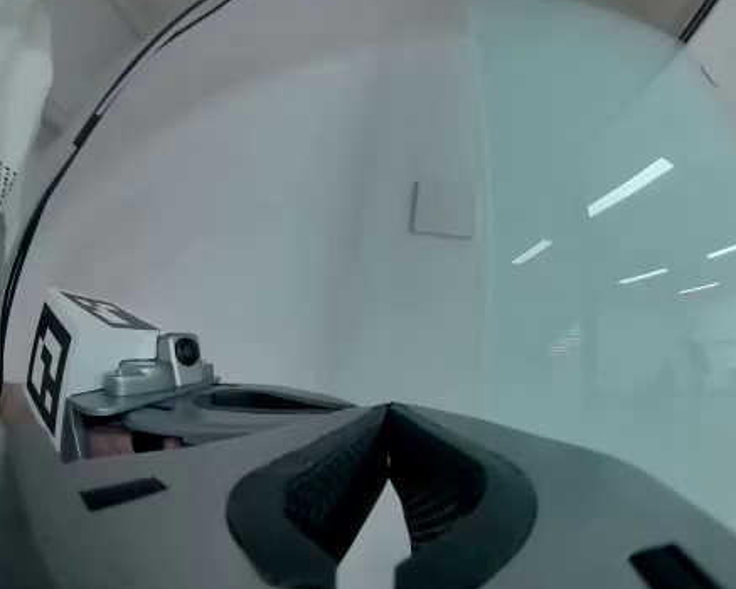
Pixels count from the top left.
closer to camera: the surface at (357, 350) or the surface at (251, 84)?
the surface at (357, 350)

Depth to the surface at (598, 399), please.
278 millimetres

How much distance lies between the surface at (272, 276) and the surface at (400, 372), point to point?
225 millimetres

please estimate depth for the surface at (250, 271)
367 millimetres

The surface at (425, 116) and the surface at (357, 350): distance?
376 millimetres

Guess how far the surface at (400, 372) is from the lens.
326 millimetres

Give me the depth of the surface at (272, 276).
362 millimetres

